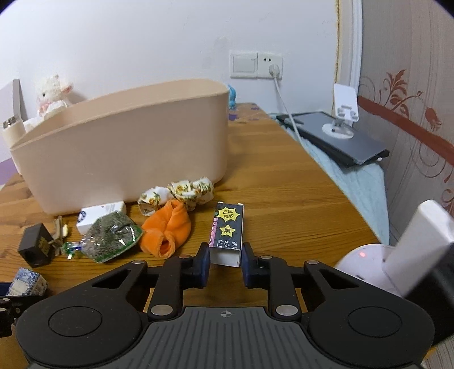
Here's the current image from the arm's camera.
Q1. Which image half, right or left, should the arm drop a lid in so it is on the other side from the fluffy white plush toy?
(A) left (B) right
A1. B

Q2. To put the fluffy white plush toy dead centre, is aiming the camera a bit more to the right the correct fix?
(A) yes (B) no
A2. B

